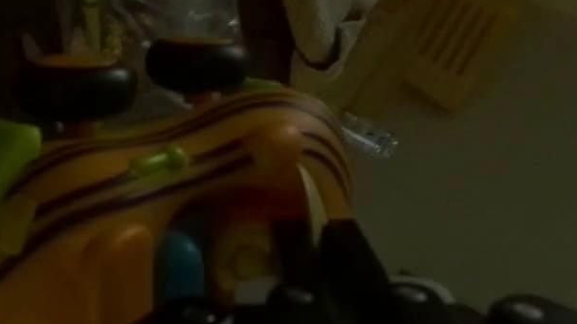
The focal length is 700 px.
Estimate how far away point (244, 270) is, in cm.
15.5
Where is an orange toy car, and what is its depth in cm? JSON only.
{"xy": [111, 226], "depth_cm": 14.5}
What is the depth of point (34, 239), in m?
0.144
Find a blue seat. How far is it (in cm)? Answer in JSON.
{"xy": [180, 266], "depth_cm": 15.0}
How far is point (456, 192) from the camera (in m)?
1.713
